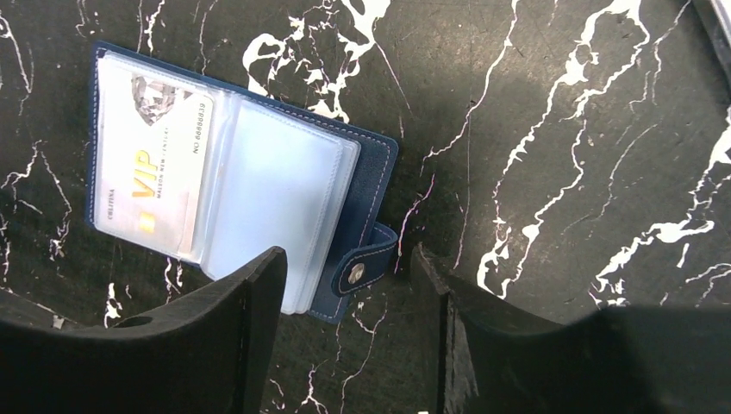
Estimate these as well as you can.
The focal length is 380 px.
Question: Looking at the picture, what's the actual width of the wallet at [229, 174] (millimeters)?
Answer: 97mm.

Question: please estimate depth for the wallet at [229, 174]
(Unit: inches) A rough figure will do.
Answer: 7in.

